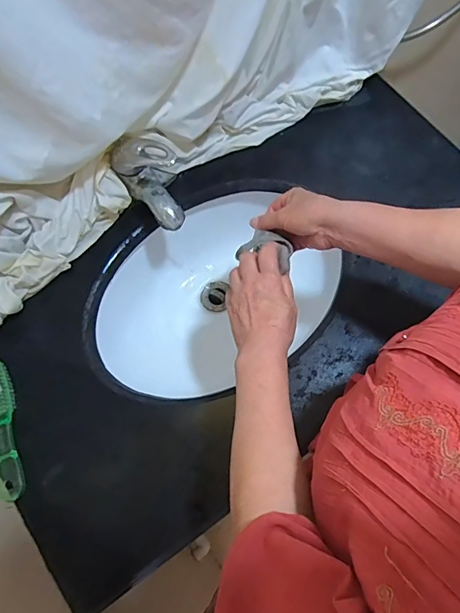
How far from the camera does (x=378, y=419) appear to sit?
0.275m

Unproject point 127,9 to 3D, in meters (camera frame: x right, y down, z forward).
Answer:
(-0.101, -0.295, 0.462)

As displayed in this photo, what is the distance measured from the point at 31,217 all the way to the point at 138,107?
210 mm

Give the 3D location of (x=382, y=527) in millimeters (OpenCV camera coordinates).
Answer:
(86, 124, 221)

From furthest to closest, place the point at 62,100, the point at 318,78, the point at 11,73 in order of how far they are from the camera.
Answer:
the point at 318,78 > the point at 62,100 > the point at 11,73

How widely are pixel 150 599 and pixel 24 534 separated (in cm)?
31.5

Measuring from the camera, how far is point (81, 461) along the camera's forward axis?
567 mm

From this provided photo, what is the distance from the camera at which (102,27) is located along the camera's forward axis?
0.473 metres

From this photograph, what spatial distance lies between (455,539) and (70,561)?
49.6cm

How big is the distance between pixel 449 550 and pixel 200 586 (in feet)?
2.427

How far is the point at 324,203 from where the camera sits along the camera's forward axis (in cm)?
48.6

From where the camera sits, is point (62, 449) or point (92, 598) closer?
point (92, 598)

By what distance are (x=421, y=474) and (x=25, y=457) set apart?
530mm

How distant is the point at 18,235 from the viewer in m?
0.609

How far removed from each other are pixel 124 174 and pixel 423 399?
0.519 meters

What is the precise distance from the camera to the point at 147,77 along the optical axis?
0.543 metres

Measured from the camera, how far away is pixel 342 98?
707 mm

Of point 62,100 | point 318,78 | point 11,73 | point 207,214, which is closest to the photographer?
point 11,73

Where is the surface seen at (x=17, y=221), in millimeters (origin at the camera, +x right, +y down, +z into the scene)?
(-284, -112, 608)

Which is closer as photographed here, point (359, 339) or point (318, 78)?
point (359, 339)

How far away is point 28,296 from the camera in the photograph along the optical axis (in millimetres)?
645

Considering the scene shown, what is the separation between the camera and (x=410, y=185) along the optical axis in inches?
26.10

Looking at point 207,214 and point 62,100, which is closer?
point 62,100
